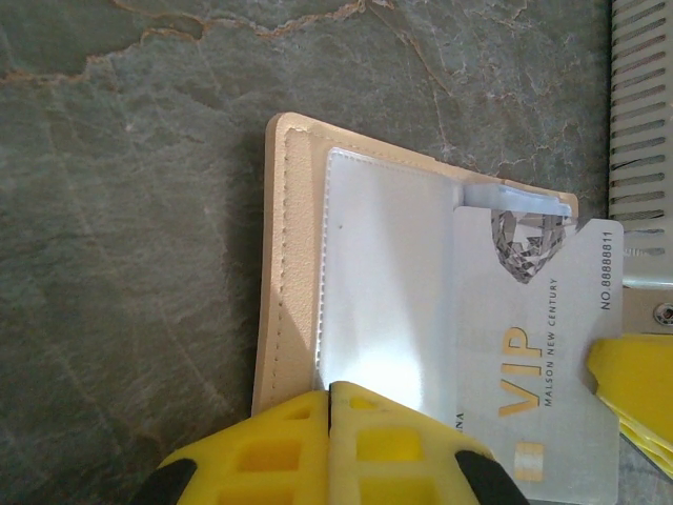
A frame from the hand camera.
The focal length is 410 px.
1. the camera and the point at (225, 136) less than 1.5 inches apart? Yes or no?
no
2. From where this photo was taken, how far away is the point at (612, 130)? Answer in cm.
Estimated at 23.3 centimetres.
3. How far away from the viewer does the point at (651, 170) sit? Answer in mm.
It's roughly 217 millimetres from the lens.
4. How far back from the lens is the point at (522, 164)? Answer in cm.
It's roughly 16.9 centimetres from the lens.
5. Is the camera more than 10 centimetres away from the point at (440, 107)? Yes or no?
yes
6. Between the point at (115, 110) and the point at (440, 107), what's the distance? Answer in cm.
approx 9.9 centimetres
